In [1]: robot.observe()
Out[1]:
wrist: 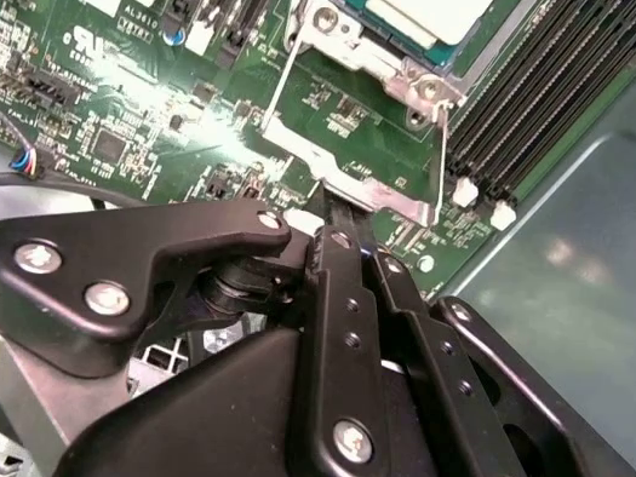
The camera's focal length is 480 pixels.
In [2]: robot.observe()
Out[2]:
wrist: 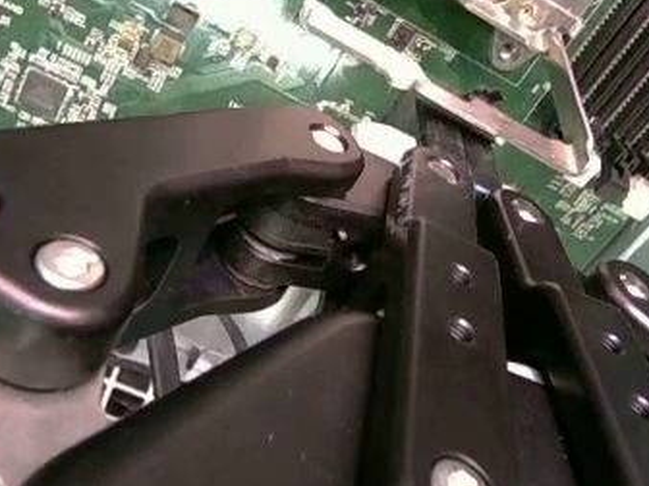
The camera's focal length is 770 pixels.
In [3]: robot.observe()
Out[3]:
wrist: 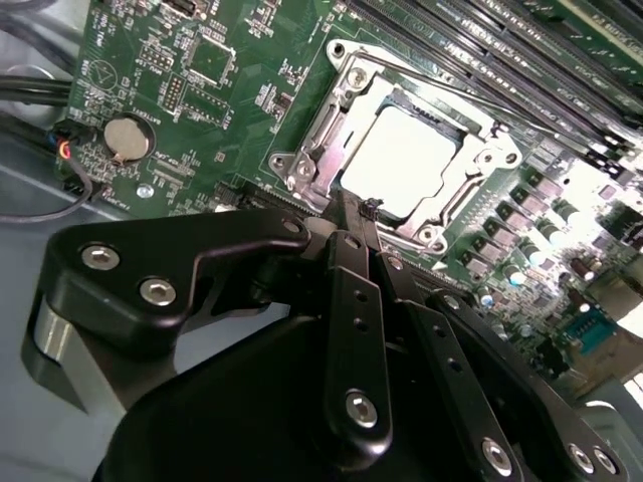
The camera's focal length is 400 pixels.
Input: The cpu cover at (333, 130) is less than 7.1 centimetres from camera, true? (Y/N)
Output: N
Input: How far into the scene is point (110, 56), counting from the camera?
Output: approx. 16.8 centimetres
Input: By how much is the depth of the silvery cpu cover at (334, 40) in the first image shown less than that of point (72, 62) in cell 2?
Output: 3.2 centimetres
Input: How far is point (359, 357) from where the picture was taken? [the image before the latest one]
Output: approx. 8.3 centimetres
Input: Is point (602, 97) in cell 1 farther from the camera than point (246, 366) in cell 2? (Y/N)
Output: Y
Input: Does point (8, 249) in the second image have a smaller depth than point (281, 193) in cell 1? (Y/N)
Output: Y
